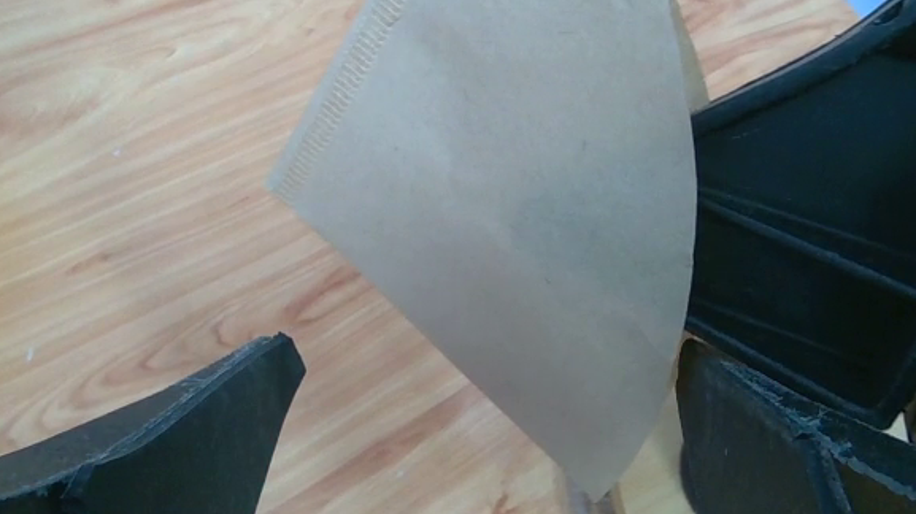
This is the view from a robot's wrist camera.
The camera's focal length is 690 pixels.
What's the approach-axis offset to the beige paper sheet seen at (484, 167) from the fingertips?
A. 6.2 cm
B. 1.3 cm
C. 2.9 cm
C. 2.9 cm
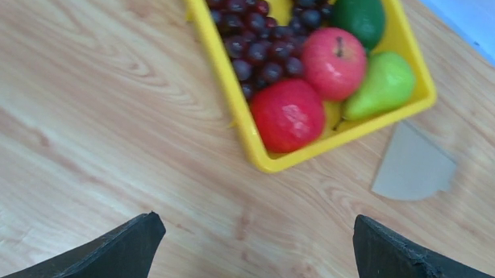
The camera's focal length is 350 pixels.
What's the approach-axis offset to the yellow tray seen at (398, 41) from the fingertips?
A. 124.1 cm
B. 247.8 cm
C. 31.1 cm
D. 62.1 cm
C. 31.1 cm
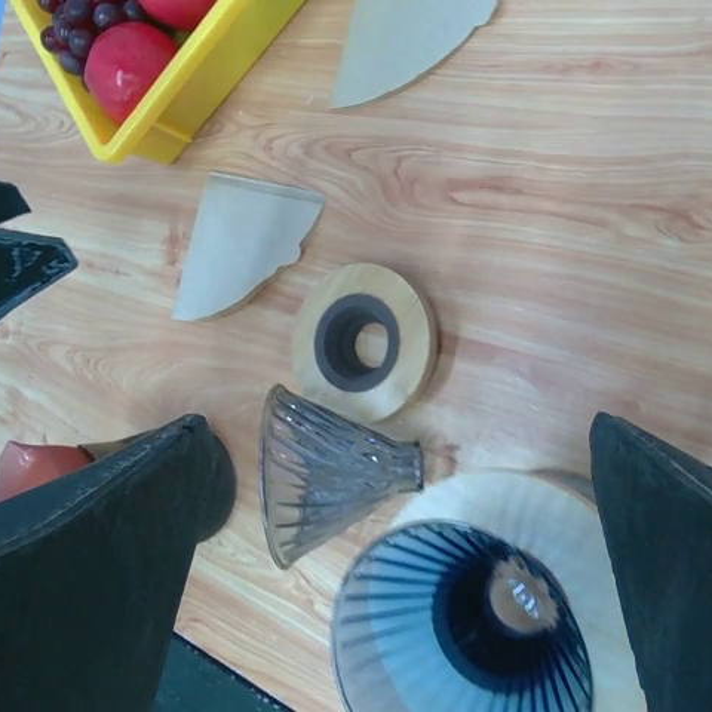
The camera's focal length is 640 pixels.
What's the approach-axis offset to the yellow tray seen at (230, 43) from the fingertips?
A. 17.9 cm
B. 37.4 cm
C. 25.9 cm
B. 37.4 cm
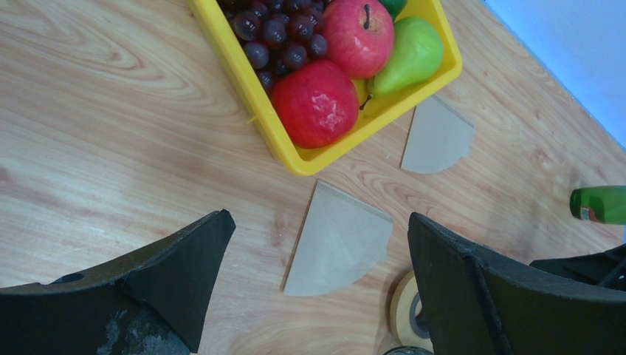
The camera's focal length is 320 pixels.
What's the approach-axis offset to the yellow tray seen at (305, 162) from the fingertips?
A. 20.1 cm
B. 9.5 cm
B. 9.5 cm
